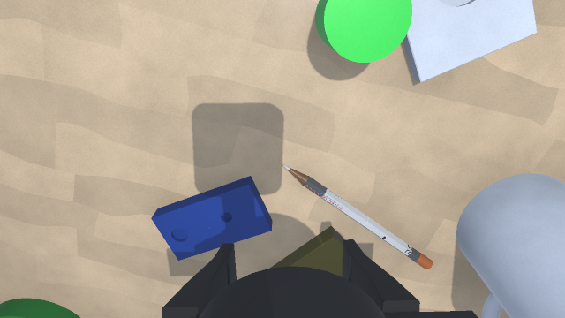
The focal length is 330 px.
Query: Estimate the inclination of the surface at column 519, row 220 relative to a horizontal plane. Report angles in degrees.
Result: About 90°.
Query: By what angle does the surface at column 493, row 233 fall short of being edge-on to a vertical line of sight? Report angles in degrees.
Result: About 0°.
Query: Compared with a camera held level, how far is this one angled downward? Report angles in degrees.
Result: About 66°.
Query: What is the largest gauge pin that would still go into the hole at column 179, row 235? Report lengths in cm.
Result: About 1.1 centimeters.
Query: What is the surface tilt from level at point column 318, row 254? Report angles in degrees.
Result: About 1°.
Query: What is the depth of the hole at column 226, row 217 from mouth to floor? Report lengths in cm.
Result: About 0.5 centimeters.
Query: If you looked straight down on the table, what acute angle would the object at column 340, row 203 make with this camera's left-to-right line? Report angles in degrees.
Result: About 37°.
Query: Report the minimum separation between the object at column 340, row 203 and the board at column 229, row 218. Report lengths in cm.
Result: About 2.3 centimeters.
